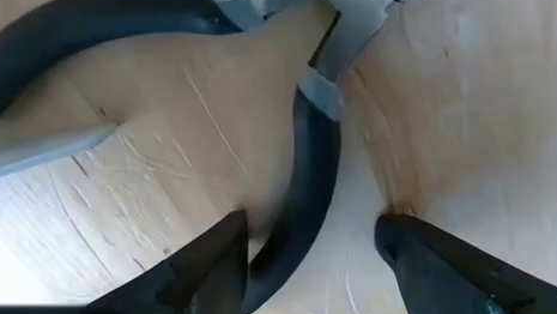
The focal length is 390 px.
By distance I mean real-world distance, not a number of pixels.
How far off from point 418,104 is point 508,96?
0.75 inches

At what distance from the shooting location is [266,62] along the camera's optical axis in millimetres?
83

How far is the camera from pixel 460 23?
77mm

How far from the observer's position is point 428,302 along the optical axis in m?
0.082

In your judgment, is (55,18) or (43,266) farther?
(43,266)

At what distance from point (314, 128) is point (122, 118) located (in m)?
0.045

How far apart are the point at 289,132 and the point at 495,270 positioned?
50mm

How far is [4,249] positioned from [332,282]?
9.6 centimetres

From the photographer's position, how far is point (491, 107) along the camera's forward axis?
0.083 metres

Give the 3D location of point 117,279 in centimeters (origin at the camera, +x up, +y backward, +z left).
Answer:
(-3.6, -11.5, 4.7)

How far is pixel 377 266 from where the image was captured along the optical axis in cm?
10.5

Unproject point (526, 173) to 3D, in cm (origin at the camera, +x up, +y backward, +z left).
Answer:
(-0.4, -8.9, -5.8)

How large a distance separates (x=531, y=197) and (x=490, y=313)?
0.044 m

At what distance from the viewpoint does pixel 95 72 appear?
8.8 centimetres

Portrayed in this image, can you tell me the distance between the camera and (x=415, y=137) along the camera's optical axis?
0.088 m

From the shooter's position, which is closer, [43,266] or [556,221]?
[556,221]

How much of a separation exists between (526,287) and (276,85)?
61 millimetres

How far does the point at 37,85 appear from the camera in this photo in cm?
9.2

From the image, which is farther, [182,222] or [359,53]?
[182,222]

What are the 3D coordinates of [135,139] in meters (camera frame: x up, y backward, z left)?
(0.004, -0.095, 0.034)

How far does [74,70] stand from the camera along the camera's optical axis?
89 mm
